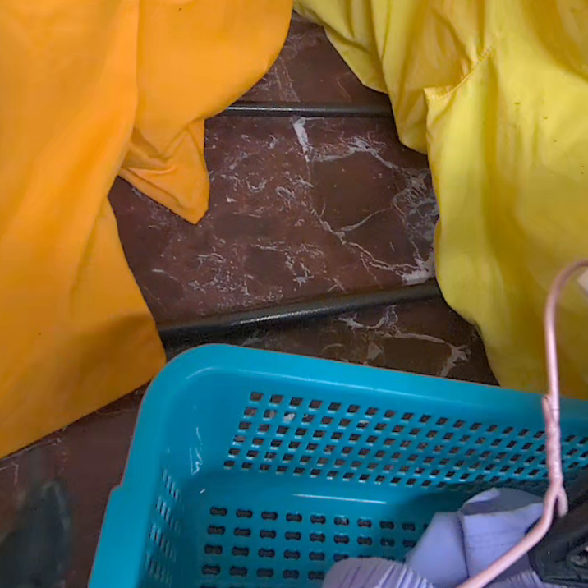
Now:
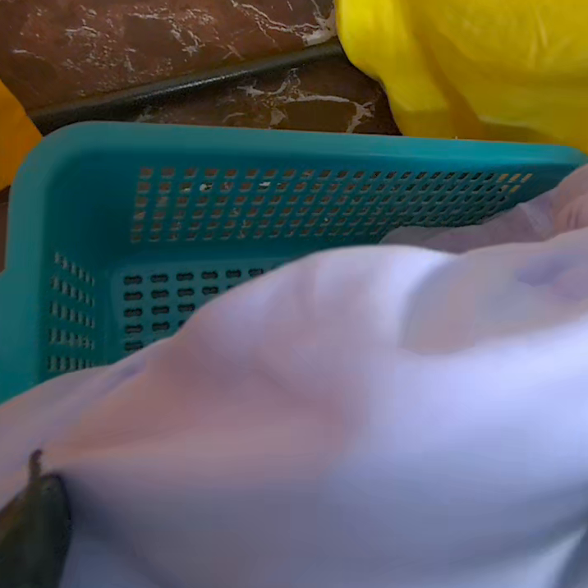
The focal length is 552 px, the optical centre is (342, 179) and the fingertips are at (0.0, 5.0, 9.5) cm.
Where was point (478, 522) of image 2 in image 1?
out of view
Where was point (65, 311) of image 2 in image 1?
[160, 539]
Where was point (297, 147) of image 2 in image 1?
[400, 388]
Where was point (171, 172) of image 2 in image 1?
[277, 400]
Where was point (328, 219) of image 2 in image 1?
[419, 469]
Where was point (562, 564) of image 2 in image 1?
out of view
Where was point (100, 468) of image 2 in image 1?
out of view
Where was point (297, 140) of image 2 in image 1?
[400, 381]
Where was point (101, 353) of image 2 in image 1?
out of view
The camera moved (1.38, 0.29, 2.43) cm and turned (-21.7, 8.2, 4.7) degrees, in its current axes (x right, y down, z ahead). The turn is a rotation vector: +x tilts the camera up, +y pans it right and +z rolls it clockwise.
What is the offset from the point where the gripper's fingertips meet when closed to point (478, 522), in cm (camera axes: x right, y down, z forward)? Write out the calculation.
In image 1: out of view, so can't triangulate
Depth: about 8.7 cm
Right of the camera: about 2.2 cm
Down from the camera: about 5.1 cm
Offset = (right, down, depth) - fingertips = (2.2, 5.1, 8.7) - (0.0, 5.0, 9.5) = (2.2, 0.1, -0.8) cm
Would the fingertips close on that exact spot? maybe
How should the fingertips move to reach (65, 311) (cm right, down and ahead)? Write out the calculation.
In image 1: (160, 539)
Lens distortion: small, but non-square pixels can throw off triangulation
Depth: about 25.7 cm
Right of the camera: about -12.9 cm
Down from the camera: about 5.7 cm
Offset = (right, down, depth) - fingertips = (-12.9, 5.7, 25.7) - (0.0, 5.0, 9.5) = (-12.9, 0.7, 16.2) cm
Would the fingertips close on that exact spot? no
